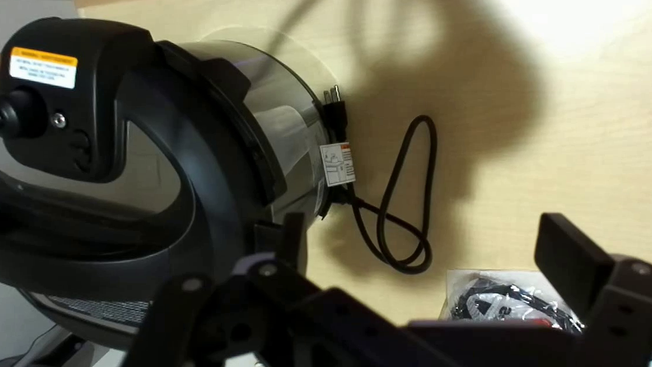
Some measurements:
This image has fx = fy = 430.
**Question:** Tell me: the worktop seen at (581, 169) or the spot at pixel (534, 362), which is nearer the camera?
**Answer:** The spot at pixel (534, 362)

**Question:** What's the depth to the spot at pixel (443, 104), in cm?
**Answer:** Approximately 48.3 centimeters

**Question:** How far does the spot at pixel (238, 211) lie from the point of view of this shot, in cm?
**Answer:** Approximately 30.7 centimeters

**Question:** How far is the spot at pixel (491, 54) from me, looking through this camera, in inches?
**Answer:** Approximately 17.7 inches

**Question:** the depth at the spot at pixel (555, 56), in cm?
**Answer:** Approximately 43.1 centimeters

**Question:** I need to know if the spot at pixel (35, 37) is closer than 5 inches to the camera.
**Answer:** No

